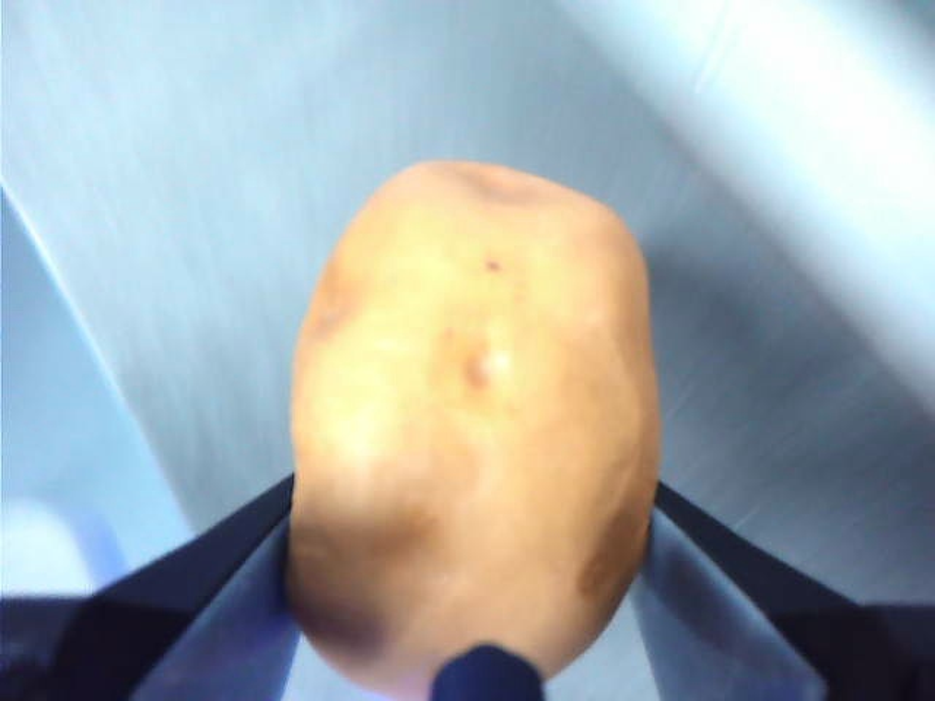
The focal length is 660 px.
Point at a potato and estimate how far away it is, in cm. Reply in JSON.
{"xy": [475, 409], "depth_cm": 8.7}
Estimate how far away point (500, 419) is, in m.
0.087
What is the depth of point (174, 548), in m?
0.095
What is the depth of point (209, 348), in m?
0.275
